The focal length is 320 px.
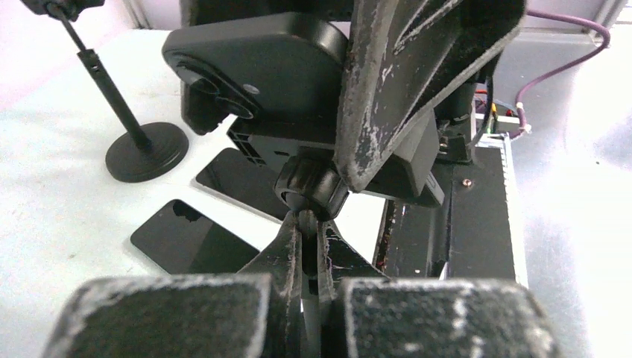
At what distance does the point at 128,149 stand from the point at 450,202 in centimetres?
42.9

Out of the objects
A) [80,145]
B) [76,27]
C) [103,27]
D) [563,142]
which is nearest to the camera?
[563,142]

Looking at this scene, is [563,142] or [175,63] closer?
[175,63]

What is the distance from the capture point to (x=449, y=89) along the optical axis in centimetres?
9.5

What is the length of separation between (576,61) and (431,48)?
0.590 metres

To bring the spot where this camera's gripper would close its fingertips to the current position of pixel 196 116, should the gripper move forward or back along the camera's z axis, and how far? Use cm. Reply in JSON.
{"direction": "back", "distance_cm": 2.4}

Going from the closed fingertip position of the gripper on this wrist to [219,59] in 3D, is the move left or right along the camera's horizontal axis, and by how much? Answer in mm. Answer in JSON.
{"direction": "left", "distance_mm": 26}

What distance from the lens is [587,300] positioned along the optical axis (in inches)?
10.77

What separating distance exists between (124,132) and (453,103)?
0.487 meters

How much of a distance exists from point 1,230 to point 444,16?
52.7 cm

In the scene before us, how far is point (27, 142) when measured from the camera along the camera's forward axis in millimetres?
505

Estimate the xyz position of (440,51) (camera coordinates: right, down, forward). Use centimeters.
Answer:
(3.7, -3.9, 9.5)

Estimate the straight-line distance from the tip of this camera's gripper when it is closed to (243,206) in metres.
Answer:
0.244

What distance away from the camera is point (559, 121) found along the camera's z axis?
430 millimetres

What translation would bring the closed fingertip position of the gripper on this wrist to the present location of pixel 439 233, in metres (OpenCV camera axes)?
(0.128, 0.038, 0.182)

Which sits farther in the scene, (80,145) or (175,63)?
(80,145)

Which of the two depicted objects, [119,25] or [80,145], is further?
[119,25]

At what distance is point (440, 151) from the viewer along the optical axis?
0.401 meters

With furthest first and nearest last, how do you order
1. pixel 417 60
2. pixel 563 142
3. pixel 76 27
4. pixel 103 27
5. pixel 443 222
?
pixel 103 27 → pixel 76 27 → pixel 563 142 → pixel 443 222 → pixel 417 60

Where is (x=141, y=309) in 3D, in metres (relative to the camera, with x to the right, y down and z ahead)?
(-0.018, 0.013, 0.032)

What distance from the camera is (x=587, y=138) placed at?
0.404 metres

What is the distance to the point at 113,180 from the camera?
1.411 ft

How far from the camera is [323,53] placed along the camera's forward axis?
72 mm

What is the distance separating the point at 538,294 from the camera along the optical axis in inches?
11.04

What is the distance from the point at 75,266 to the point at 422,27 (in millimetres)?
413

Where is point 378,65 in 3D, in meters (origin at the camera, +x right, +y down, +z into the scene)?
(0.013, -0.026, 0.072)

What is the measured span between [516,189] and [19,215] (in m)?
0.604
